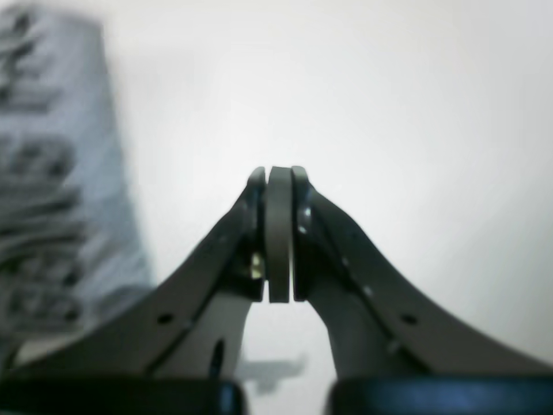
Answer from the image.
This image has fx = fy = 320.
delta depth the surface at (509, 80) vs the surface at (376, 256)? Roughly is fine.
25 cm
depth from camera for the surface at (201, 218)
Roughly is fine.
23 cm
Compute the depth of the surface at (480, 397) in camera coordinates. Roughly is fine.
4 cm
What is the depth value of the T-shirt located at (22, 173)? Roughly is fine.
20 cm
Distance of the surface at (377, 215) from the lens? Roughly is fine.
27 cm
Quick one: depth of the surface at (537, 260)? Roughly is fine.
32 cm
